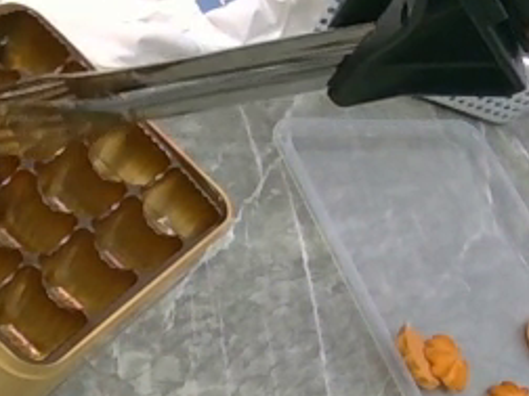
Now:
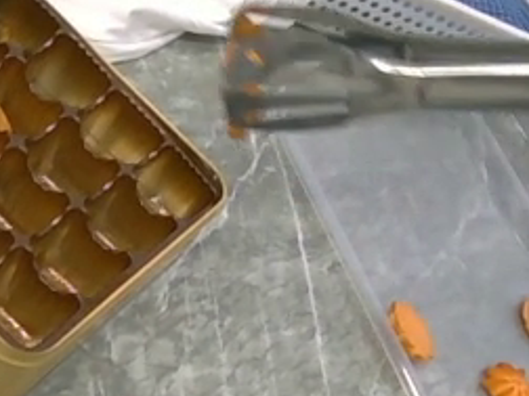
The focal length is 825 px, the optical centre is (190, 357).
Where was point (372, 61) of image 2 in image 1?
moved
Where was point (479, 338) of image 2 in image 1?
[483, 357]
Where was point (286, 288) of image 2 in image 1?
[291, 307]
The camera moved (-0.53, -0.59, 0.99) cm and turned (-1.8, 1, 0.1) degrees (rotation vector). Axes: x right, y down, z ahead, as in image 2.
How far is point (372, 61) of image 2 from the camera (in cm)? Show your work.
Match in image 1: it moved, so can't triangulate
Depth ~ 33.8 cm
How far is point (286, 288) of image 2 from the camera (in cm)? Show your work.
Match in image 1: (291, 307)
Lens distortion: small
Without the rotation = (291, 307) rotated by (1.8, -1, -0.1) degrees = (277, 281)
Shift in x = 277 - 286 = -9 px, too small to triangulate
Depth ~ 53.5 cm
